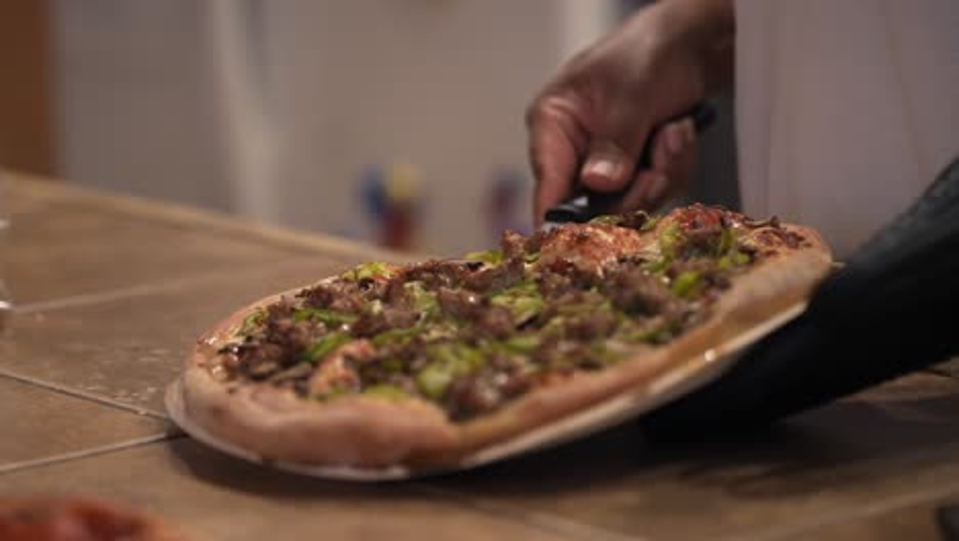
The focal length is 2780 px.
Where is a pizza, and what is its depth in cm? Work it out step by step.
Location: (486, 335)
Edge pixels: (185, 414), (824, 255)
Size in pixels = sqrt((824 - 185)^2 + (414 - 255)^2) = 658 px
Real size: about 30.0 cm
Depth = focal length * real size / size in pixels = 2780 * 30.0 / 658 = 126.7 cm
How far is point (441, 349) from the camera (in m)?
1.256
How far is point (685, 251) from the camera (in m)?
1.322
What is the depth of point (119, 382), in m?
1.428
